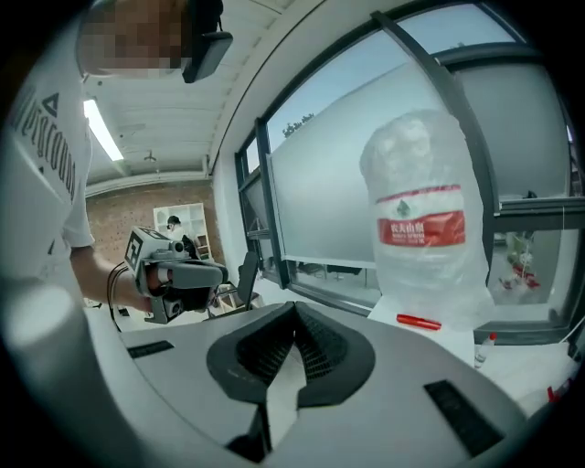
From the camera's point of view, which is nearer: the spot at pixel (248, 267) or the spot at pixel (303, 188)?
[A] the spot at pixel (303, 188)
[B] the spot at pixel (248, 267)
[B]
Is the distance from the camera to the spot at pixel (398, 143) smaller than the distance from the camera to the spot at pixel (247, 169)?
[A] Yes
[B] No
[A]
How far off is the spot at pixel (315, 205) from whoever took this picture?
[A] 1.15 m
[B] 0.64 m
[A]
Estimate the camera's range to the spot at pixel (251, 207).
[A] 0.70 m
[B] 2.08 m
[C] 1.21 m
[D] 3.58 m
[B]
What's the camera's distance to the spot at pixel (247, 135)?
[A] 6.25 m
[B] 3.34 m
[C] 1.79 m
[C]
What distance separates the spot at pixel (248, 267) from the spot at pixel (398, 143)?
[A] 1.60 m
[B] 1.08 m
[B]
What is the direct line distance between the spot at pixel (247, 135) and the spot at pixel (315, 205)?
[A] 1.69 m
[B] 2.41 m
[A]
